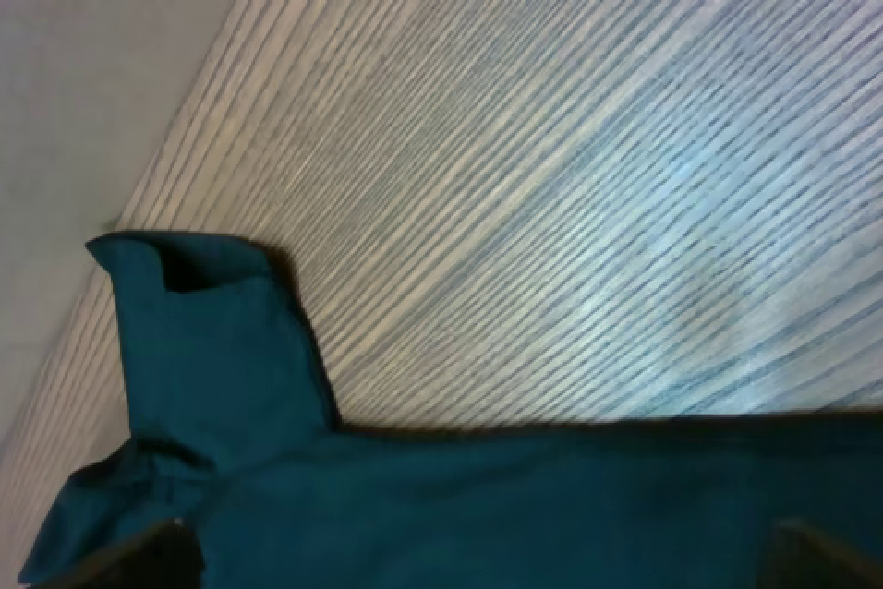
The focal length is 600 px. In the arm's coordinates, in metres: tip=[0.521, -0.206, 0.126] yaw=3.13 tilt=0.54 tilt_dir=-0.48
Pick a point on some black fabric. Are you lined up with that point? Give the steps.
Black fabric: at (460, 547)
Where the gripper would land: (659, 367)
Offset right in the picture ≈ -0.079 m
Offset up in the picture ≈ -0.092 m
Picture right, in the arm's axes = (cos(yaw), sin(yaw)) = (cos(3.13), sin(3.13)) = (-1.000, 0.012)
Picture up, in the arm's axes = (-sin(yaw), cos(yaw)) = (-0.012, -1.000)
Move = offset right × picture right + offset up × picture up = -0.079 × (-1.000, 0.012) + (-0.092) × (-0.012, -1.000) = (0.080, 0.091) m
Target = tip + move = (0.521, -0.206) + (0.080, 0.091) = (0.601, -0.115) m
Length of the move = √(0.080² + 0.091²) = 0.121 m
Lined up (within 0.02 m)? 0.121 ≥ 0.02, so no
